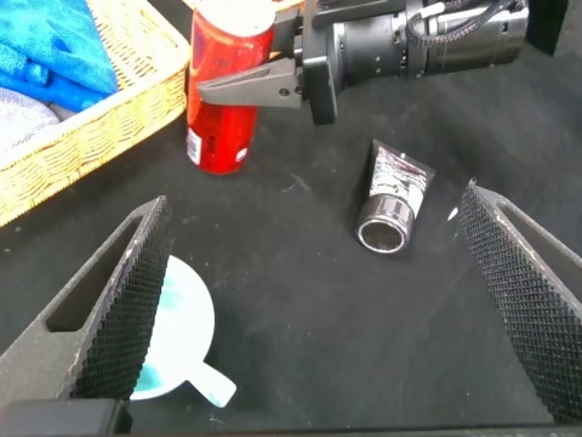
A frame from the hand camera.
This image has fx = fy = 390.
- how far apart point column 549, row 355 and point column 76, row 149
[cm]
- Around 31.8 cm, point to point.
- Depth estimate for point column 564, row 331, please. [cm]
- Point column 564, row 331 sits about 8.0 cm away.
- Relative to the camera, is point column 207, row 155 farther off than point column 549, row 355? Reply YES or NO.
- YES.
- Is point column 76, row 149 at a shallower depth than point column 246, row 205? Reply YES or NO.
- YES.
